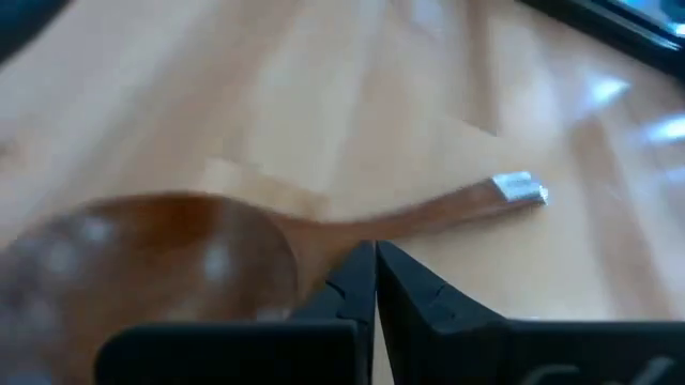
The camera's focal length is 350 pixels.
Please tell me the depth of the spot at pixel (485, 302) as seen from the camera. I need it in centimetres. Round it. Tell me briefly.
Relative to the camera, the spot at pixel (485, 302) sits at a depth of 13 centimetres.
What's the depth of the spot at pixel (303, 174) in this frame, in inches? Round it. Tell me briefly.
The spot at pixel (303, 174) lies at roughly 5 inches from the camera.
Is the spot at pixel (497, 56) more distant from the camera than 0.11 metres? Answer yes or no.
Yes
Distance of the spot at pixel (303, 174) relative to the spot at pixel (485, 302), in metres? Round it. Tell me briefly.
The distance from the spot at pixel (485, 302) to the spot at pixel (303, 174) is 0.09 metres.
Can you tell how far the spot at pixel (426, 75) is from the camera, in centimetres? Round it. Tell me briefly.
The distance from the camera to the spot at pixel (426, 75) is 21 centimetres.
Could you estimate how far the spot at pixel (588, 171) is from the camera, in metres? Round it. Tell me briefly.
The camera is separated from the spot at pixel (588, 171) by 0.21 metres.
